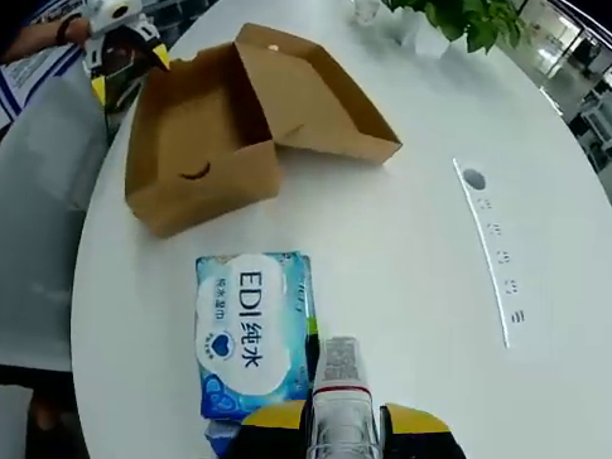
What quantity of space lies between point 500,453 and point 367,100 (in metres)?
0.502

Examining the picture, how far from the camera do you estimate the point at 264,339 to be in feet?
0.592

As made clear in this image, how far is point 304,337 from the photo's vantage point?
216mm

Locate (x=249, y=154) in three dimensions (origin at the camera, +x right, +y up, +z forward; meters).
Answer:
(-0.053, 0.070, 0.236)

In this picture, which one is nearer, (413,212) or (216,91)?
(413,212)

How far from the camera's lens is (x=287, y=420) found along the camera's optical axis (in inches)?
3.04

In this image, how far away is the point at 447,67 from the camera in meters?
0.517

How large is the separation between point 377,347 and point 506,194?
12.66 inches

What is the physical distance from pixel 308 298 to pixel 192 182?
16.1 cm

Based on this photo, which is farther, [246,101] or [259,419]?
[246,101]

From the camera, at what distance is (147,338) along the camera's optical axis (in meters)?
0.238

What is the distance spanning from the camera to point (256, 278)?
20.5 centimetres

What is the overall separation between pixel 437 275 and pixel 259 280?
0.198 meters

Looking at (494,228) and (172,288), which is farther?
(494,228)

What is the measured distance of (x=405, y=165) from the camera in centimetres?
34.3

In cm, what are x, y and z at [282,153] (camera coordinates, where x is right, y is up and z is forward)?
(-3.3, 10.2, 34.5)

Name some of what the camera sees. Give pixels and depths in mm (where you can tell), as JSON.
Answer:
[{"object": "table", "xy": [420, 273], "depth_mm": 275}, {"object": "clear bottle", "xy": [342, 430]}]

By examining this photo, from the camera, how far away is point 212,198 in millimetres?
268
